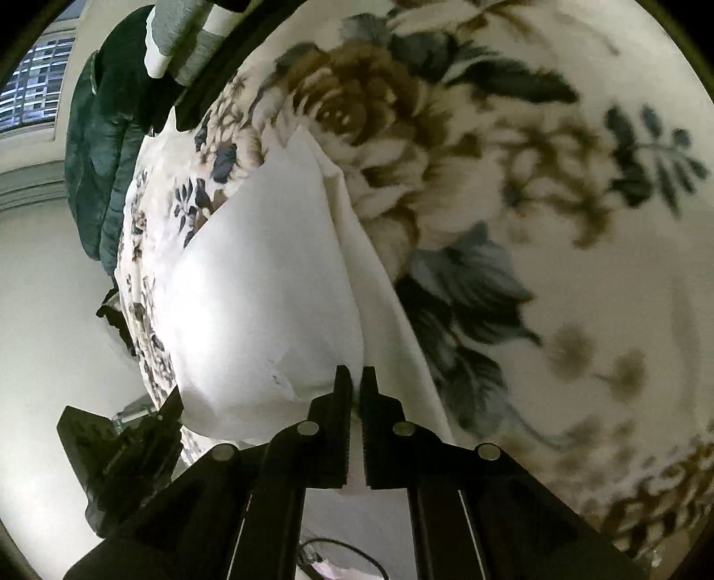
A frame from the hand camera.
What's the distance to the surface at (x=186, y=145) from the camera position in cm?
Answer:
26.1 centimeters.
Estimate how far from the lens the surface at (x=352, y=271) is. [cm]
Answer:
13.2 centimeters.
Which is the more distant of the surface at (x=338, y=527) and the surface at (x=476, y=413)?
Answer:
The surface at (x=338, y=527).
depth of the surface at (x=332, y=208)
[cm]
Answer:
14.0 centimeters.
